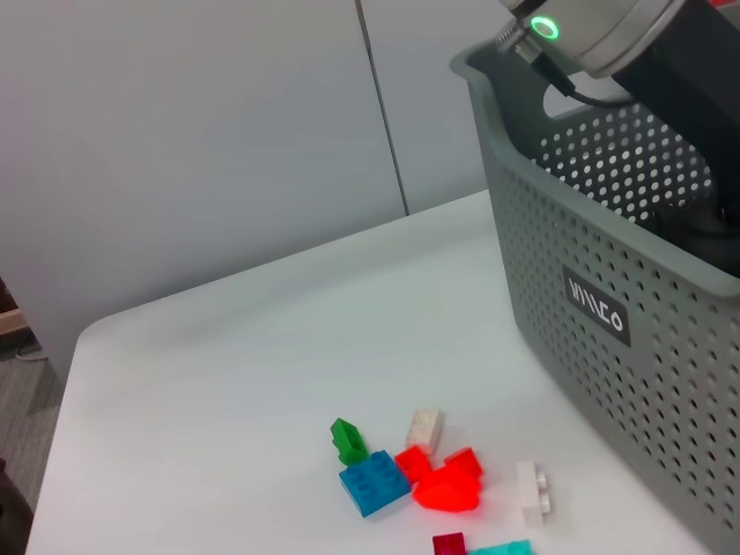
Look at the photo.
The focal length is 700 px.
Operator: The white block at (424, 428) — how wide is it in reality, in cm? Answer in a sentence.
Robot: Side to side, the width of the white block at (424, 428) is about 1.8 centimetres.
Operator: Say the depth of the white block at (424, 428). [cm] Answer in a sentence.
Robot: The distance from the camera to the white block at (424, 428) is 42.7 centimetres.
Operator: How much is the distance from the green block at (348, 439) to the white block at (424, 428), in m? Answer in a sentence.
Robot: As the crow flies, the green block at (348, 439) to the white block at (424, 428) is 0.047 metres.
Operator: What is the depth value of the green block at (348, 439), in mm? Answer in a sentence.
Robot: The range from the camera to the green block at (348, 439) is 426 millimetres.
